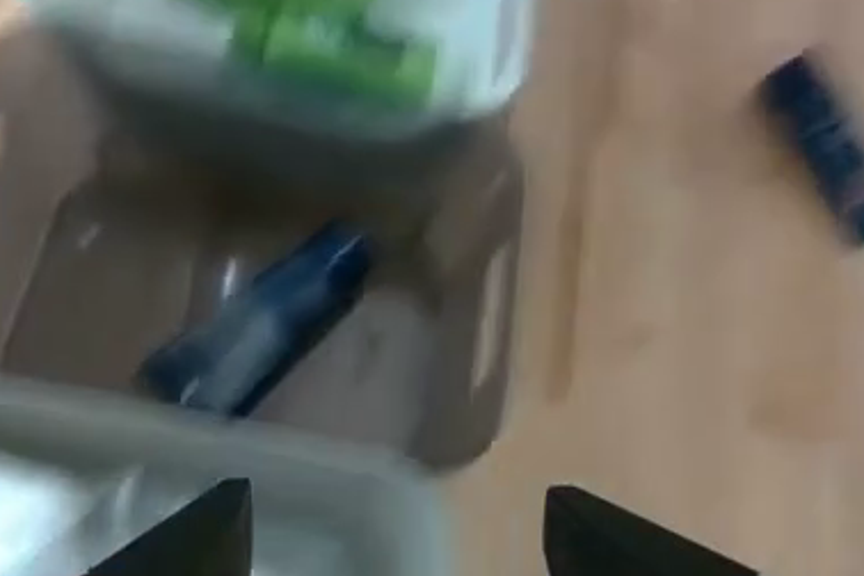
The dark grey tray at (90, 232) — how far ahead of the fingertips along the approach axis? Approx. 0.231m
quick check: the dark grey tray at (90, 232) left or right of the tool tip Left
